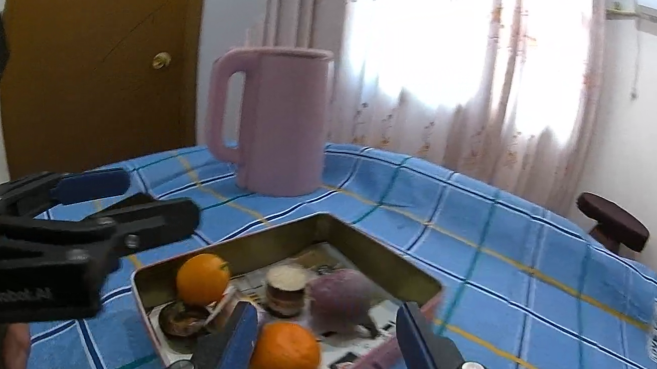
If a horizontal line sweeps up the photo from its bottom edge, which would it touch first, the pink jug or the purple fruit @ (339,296)? Answer: the purple fruit
If both sat the same distance from one lamp, which of the purple fruit @ (339,296) or the pink jug would cast the larger shadow? Answer: the pink jug
With one ping from a sonar on the camera, would it pick up the echo off the pink jug before the one off the purple fruit @ (339,296)? Answer: no
If a ripple spread out evenly in all directions from the camera, which object would it pass second, the pink jug or the purple fruit @ (339,296)? Answer: the pink jug
Suppose you set the pink jug and the purple fruit @ (339,296) one over the other. Which one could fully conceal the other beneath it, the purple fruit @ (339,296) or the pink jug? Answer: the pink jug
